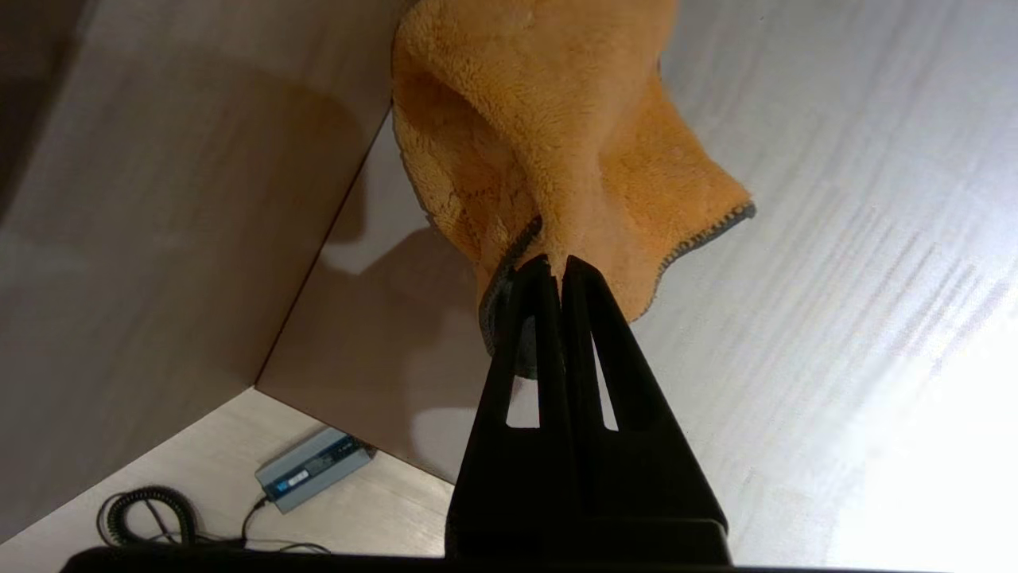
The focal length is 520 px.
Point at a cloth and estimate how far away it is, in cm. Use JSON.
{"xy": [560, 165], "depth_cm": 13.8}
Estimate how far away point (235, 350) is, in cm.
19.3
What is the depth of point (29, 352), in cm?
9.8
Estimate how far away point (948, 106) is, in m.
0.234
